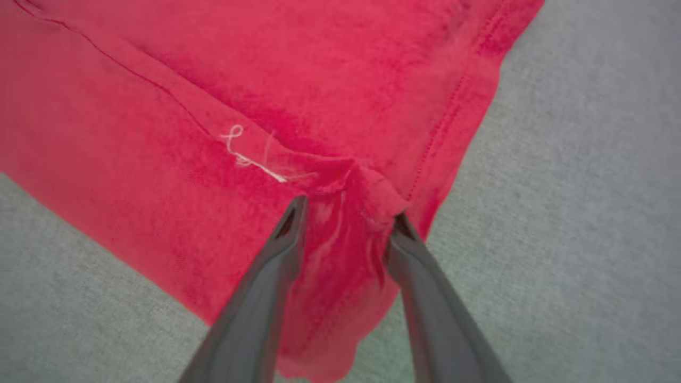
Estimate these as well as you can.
I'd like the distance from the camera to the spot at (453, 142). A rough figure will do. Tell me briefly. 127 millimetres from the camera.
What's the distance from my viewpoint to the spot at (321, 267)? A rough figure will do. Tell me briefly. Looks like 113 millimetres.
Depth to the spot at (551, 291), please. A rough figure will do. Answer in a sentence. The spot at (551, 291) sits about 116 millimetres away.
Please report the distance between the lens and the spot at (164, 150). A rough figure will do. Tell me briefly. 126 millimetres from the camera.
please estimate depth for the spot at (461, 186)
A rough figure will do. Answer in a sentence. The depth is 122 millimetres.
Range to the spot at (455, 118)? A rough figure will do. Tell me briefly. Approximately 129 millimetres.
What is the depth value of the spot at (153, 349)? A rough figure will do. Tell me briefly. 112 millimetres, roughly.
